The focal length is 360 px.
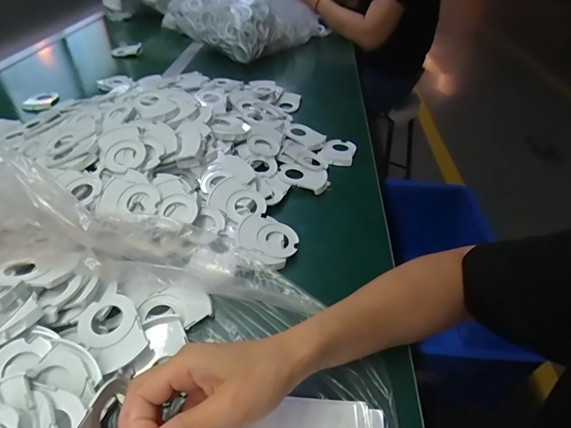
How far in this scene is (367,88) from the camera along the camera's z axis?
50.47 inches

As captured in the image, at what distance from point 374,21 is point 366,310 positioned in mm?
914

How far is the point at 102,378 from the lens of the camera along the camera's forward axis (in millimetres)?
303

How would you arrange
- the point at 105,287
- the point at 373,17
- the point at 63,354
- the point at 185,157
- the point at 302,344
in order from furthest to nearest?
1. the point at 373,17
2. the point at 185,157
3. the point at 105,287
4. the point at 63,354
5. the point at 302,344

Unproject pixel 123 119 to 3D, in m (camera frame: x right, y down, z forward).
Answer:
(-0.249, -0.146, 0.551)

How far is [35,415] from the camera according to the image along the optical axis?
10.39 inches

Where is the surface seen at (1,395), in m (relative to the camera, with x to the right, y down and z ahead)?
(-0.219, 0.140, 0.275)

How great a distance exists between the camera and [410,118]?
153.6 centimetres

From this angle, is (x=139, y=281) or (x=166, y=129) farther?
(x=166, y=129)

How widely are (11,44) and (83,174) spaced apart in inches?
89.00

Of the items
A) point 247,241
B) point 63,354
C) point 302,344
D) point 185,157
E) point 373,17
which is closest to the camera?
point 302,344

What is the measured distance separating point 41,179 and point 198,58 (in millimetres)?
817

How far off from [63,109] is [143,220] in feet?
1.449

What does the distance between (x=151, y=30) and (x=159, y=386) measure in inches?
54.80

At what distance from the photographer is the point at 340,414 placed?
0.302 metres

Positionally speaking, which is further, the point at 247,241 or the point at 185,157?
the point at 185,157

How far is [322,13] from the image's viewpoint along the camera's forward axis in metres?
1.142

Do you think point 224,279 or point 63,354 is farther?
point 224,279

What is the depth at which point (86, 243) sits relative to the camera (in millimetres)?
365

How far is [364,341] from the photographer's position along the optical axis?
311mm

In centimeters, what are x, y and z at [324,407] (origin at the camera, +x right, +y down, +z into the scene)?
(3.4, 16.6, 30.7)

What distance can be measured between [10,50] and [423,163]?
2.395m

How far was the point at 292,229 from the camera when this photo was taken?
457mm
